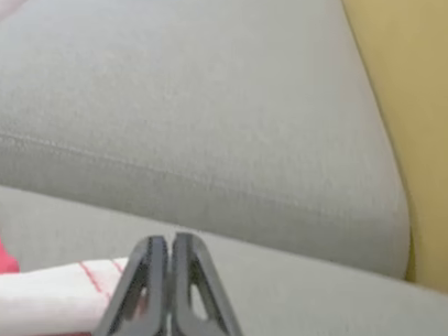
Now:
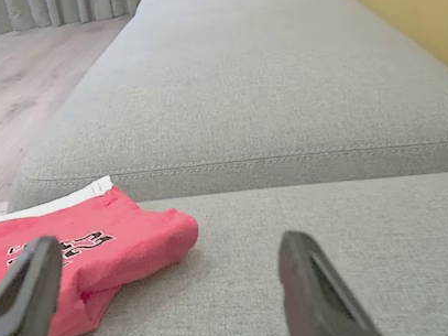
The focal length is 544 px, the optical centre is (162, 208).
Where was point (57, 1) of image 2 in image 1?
out of view
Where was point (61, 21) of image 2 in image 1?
out of view
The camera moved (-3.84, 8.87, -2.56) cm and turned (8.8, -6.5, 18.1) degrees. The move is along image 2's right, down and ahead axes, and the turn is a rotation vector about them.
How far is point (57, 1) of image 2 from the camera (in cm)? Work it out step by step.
In image 1: out of view, so can't triangulate
Estimated depth: about 351.4 cm
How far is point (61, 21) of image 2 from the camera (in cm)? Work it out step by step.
In image 1: out of view, so can't triangulate
Estimated depth: about 357.0 cm
